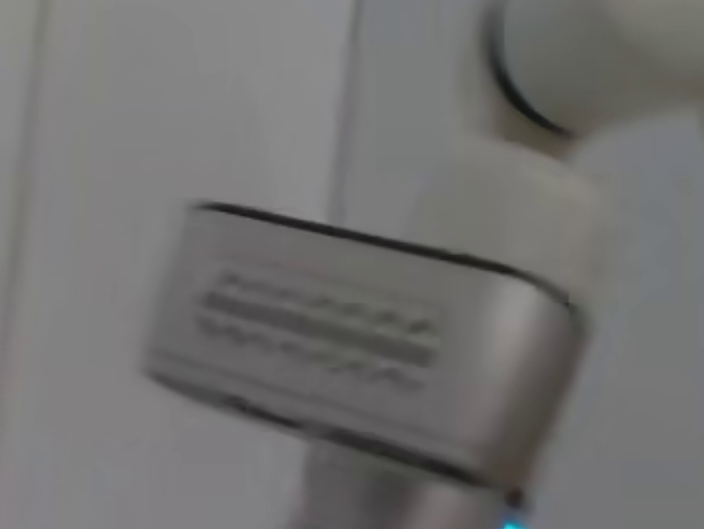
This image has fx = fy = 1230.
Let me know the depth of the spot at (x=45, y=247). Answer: 69.6 cm
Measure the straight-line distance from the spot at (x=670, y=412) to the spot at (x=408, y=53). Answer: 35.5 cm
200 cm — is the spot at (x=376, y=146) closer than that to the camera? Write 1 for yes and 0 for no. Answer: 1
